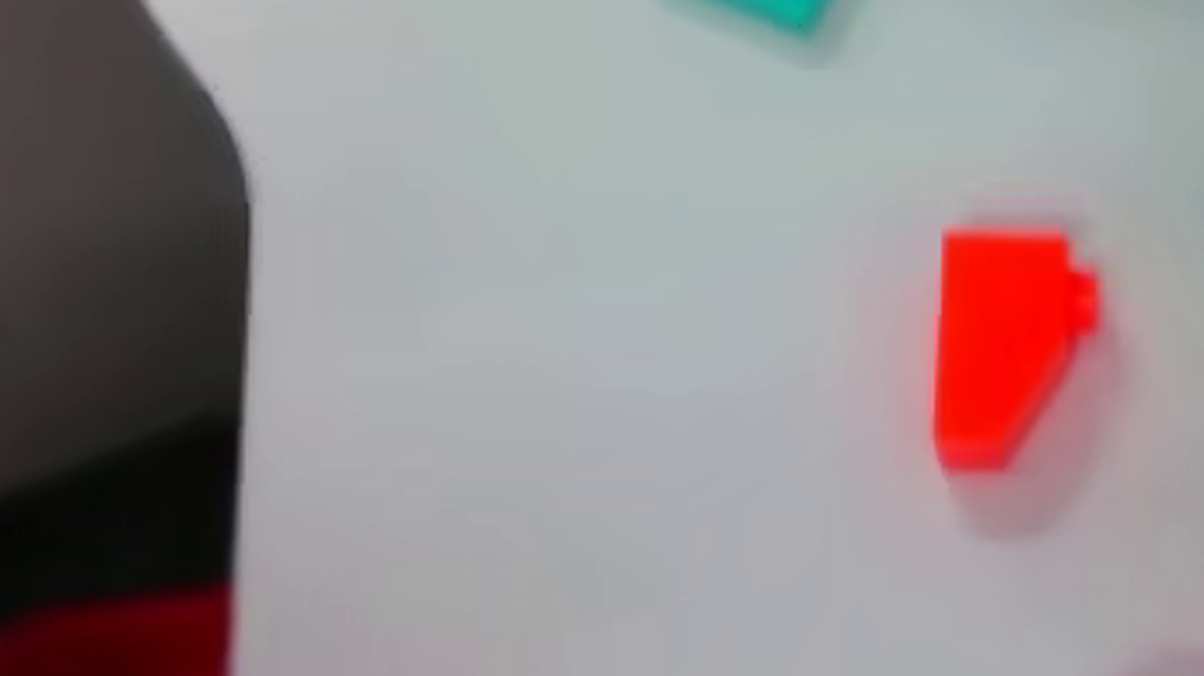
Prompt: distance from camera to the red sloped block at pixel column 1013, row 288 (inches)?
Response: Approx. 12.2 in.

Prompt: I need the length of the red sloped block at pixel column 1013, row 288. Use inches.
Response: Approx. 1.3 in.

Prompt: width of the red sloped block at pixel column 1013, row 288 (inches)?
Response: Approx. 0.7 in.

